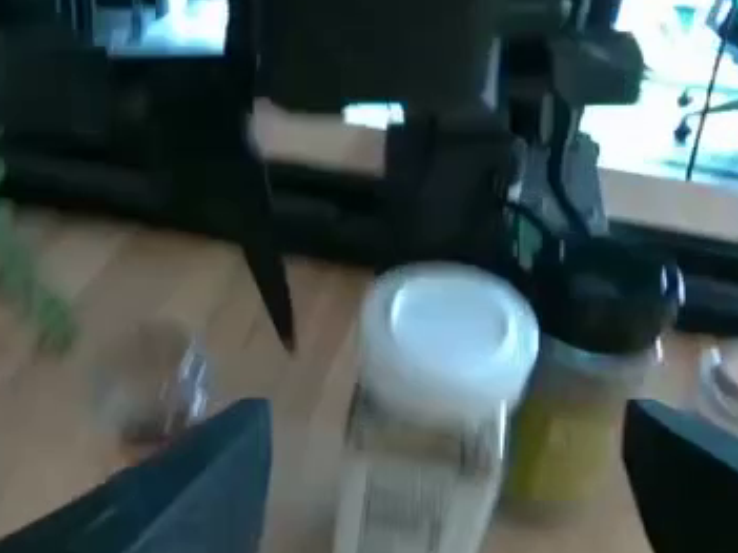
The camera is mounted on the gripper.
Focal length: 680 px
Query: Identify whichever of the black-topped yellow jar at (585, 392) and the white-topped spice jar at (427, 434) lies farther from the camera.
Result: The black-topped yellow jar
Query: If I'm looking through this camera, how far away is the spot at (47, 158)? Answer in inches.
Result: 15.4 in
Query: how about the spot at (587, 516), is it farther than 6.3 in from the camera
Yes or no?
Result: Yes
